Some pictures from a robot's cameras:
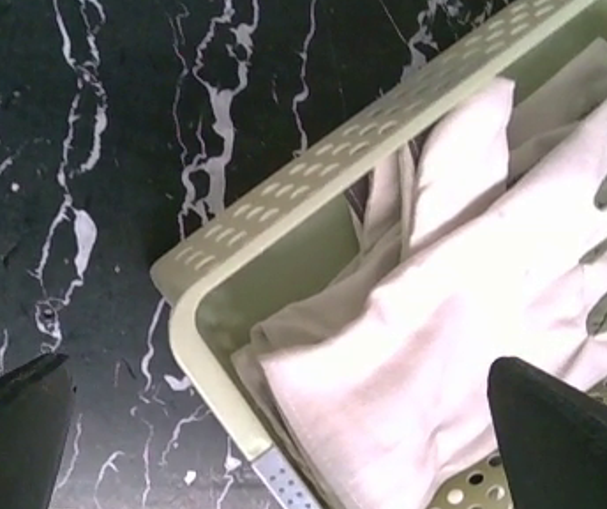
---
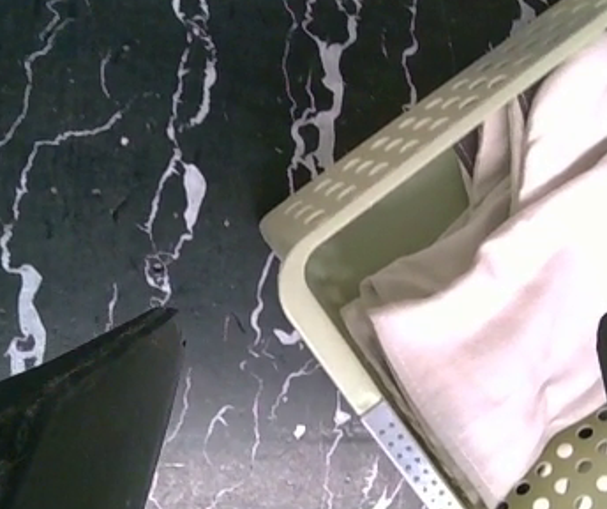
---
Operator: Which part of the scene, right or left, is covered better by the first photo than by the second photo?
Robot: Right
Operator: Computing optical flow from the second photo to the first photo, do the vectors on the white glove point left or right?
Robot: Left
